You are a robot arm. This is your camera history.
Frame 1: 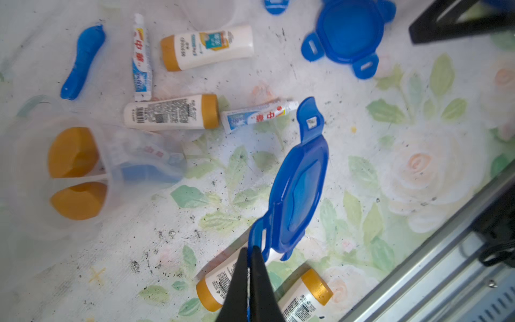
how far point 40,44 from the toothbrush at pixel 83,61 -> Around 86 millimetres
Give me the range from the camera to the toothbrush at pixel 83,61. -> Around 243 millimetres
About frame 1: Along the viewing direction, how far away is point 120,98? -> Around 253 millimetres
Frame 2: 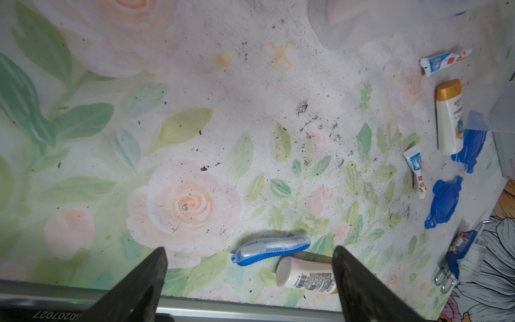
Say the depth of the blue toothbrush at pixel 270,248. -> Around 220 millimetres
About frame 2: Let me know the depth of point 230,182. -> Around 198 millimetres
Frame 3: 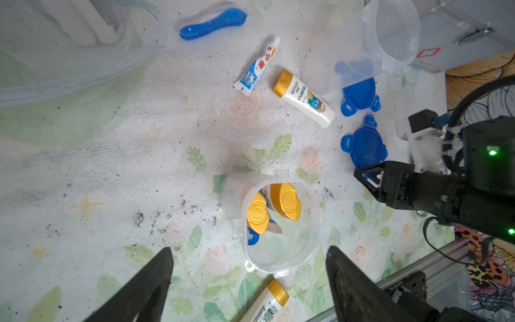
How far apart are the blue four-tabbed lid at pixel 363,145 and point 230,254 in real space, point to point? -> Around 328 millimetres
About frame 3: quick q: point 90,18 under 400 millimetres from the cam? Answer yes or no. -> Yes
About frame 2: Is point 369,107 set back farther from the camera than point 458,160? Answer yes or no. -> No
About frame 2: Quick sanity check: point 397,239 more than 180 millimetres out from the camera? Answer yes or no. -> Yes
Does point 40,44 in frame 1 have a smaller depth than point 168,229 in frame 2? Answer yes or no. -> No
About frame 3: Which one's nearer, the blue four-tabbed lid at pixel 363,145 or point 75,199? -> Point 75,199
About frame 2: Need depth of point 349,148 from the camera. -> Around 256 millimetres
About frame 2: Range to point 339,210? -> Around 274 millimetres
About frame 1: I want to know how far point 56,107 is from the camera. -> Around 258 millimetres
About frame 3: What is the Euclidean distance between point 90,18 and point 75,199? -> Around 190 millimetres
